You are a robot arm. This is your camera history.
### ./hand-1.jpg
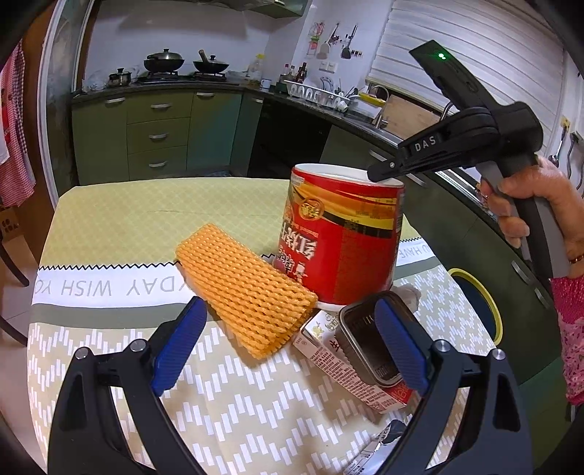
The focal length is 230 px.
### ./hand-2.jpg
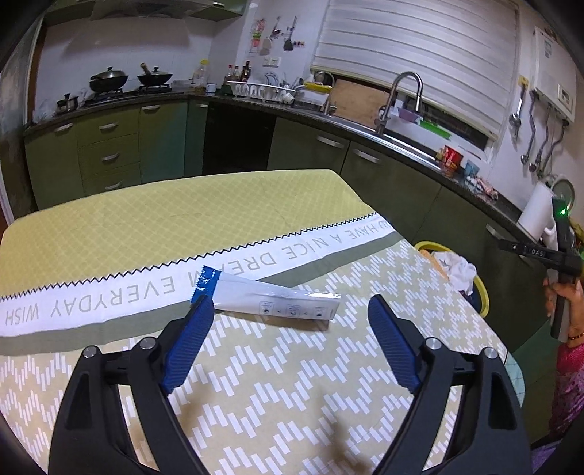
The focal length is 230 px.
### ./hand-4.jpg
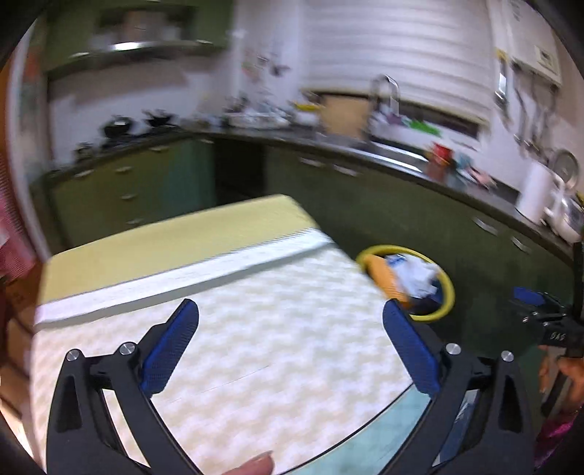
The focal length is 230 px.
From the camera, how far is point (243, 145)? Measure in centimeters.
127.5
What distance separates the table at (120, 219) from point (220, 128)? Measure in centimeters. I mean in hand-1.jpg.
157.5
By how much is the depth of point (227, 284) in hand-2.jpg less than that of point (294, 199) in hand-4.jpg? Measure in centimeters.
99.5
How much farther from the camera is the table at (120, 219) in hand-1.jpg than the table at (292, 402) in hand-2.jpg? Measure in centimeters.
9.1
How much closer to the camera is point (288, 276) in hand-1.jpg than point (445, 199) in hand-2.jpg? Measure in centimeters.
48.2
